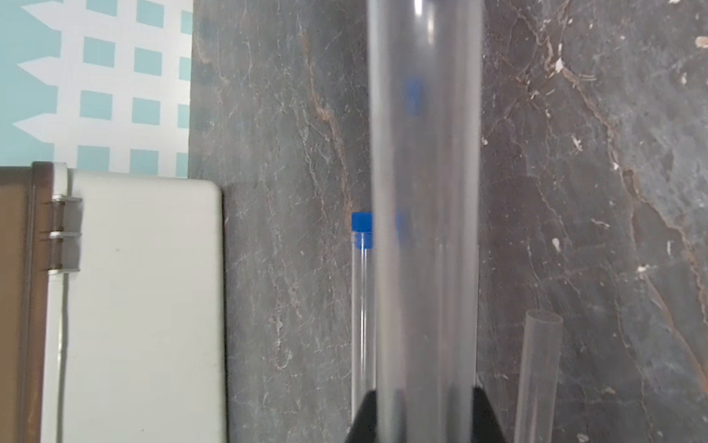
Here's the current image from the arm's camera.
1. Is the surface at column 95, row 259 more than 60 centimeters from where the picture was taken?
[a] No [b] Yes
a
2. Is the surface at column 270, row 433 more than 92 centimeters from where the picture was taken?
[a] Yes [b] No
b
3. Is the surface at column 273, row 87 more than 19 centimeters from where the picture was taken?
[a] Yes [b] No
a
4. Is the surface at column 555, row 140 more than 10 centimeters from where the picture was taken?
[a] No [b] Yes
b
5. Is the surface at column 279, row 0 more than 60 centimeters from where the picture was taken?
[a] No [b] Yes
a
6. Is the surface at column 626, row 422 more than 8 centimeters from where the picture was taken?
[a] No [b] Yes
b
